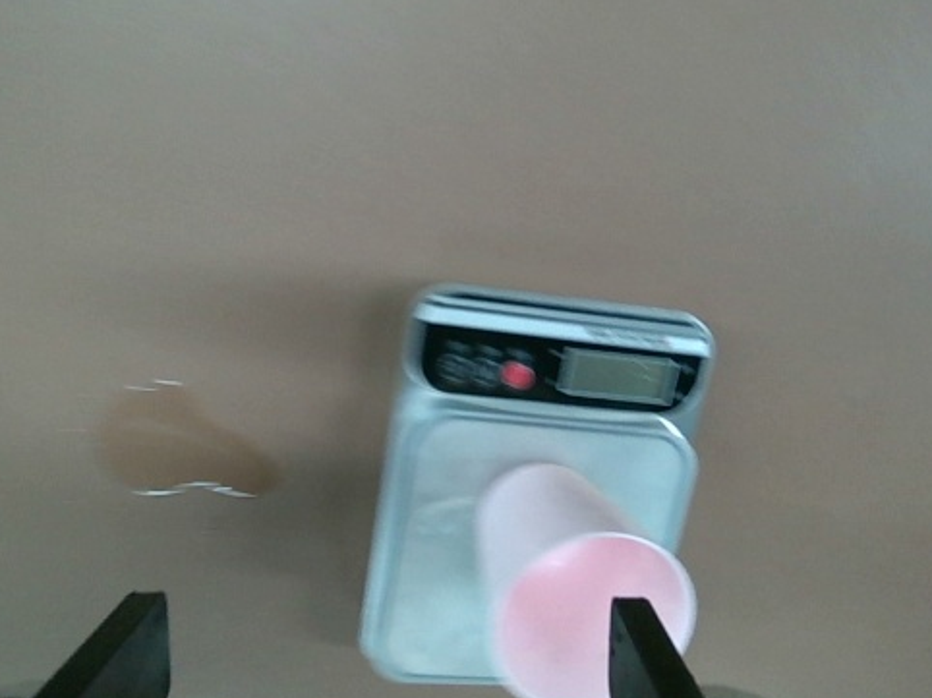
Question: How far must I push the gripper forward so the fingertips line up with the pink cup? No need to be exact.
Answer: 111 millimetres

Question: How far must I push the gripper forward so the fingertips line up with the scale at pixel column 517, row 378? No need to be exact.
Answer: 188 millimetres

Question: Where's the pink cup relative to the claw, left or right?
Answer: right

Question: hmm, the scale... left of my hand or right?
Answer: right

